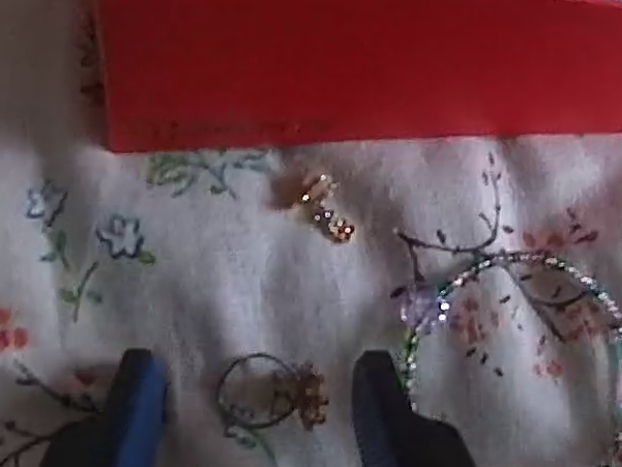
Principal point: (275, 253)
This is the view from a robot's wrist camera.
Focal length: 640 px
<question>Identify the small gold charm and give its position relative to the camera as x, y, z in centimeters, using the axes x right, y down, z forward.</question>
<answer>(1.4, -0.1, 13.8)</answer>
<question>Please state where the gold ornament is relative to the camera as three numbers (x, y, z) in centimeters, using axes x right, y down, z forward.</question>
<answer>(0.5, 3.7, 12.5)</answer>
